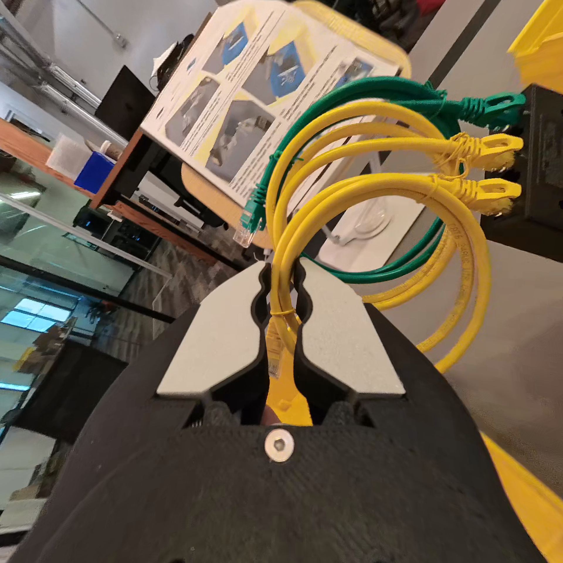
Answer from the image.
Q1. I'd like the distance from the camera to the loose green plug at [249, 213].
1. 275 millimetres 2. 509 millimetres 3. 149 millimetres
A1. 3

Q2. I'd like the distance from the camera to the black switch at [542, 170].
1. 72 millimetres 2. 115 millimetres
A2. 2

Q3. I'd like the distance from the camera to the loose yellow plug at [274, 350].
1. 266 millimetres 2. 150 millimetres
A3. 2

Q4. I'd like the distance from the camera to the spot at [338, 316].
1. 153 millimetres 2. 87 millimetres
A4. 2

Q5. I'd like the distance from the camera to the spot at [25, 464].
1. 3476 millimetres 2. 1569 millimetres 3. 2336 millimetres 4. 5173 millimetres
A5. 1

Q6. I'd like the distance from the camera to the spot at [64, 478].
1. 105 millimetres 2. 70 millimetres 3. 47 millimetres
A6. 3

